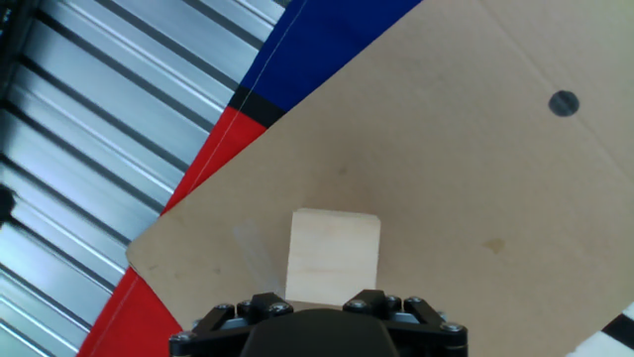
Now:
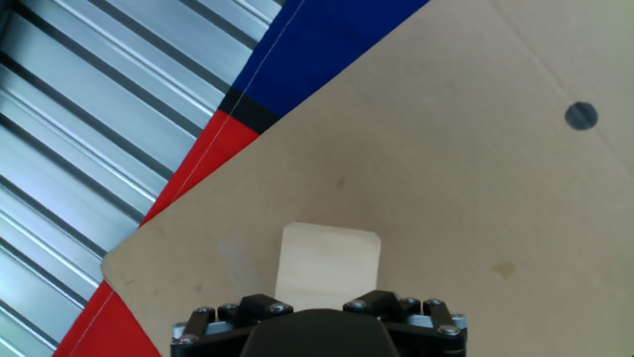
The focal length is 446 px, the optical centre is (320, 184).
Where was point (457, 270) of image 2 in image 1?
[451, 248]
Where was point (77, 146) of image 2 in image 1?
[99, 143]
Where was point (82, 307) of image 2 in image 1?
[111, 292]
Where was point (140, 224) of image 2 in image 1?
[160, 214]
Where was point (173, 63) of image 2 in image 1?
[185, 64]
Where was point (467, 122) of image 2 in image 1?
[458, 112]
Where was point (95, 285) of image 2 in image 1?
[122, 271]
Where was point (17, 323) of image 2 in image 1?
[50, 307]
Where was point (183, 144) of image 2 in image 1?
[197, 139]
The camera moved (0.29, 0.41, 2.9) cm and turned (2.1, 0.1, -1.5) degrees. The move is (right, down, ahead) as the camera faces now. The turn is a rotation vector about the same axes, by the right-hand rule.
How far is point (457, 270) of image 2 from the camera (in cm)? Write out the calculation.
Same point in image 1: (451, 248)
Lens distortion: small
Without the rotation = (451, 248) rotated by (-2.1, -0.1, 1.5) degrees = (449, 268)
Parallax in x = 449 − 457 = -8 px, too small to triangulate
Depth ≈ 32.6 cm
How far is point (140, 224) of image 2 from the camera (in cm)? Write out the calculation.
Same point in image 1: (160, 214)
Lens distortion: small
Without the rotation = (160, 214) rotated by (-2.1, -0.1, 1.5) degrees = (158, 226)
Parallax in x = 158 − 140 = 18 px
Pixels from centre = 158 − 320 = -162 px
Depth = (focal length × move right − pixels from centre × move ahead) ÷ parallax = (446 × 0.29 − (-162) × 2.9) ÷ 18 = (129.34 − (-469.8)) ÷ 18 = 599.14 ÷ 18 = 33.3 cm
